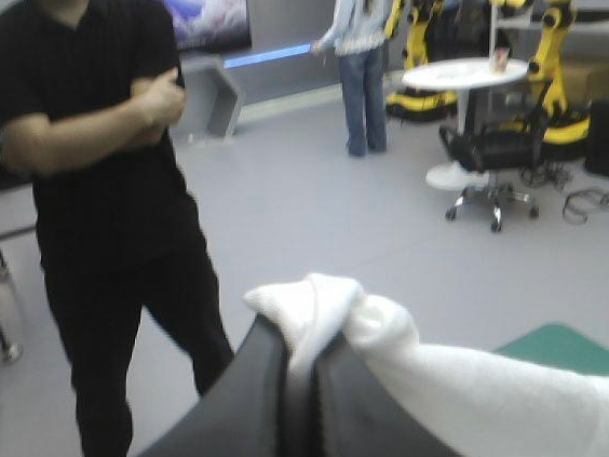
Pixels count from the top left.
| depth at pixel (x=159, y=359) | 2.3 metres. |
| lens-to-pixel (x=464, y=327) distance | 2.2 metres. |
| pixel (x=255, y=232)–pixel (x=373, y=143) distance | 1.4 metres. |
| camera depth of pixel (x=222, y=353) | 1.6 metres. |
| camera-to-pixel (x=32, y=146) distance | 1.0 metres. |
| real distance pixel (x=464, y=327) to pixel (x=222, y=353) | 1.1 metres. |
